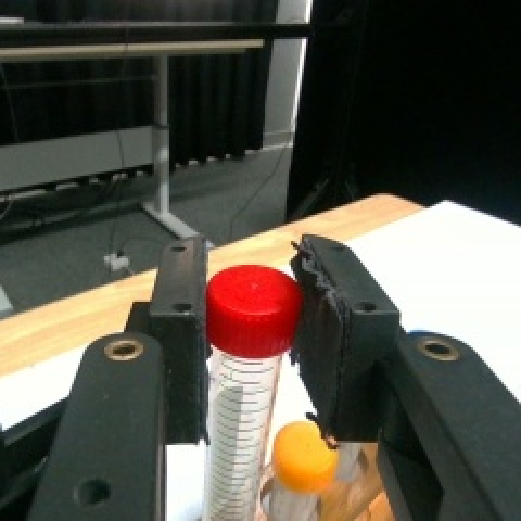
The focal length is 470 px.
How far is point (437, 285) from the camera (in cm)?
47.9
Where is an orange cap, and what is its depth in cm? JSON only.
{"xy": [305, 461], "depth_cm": 14.9}
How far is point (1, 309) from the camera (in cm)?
137.7
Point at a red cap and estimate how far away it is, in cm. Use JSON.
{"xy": [250, 291], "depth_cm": 9.3}
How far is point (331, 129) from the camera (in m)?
1.516
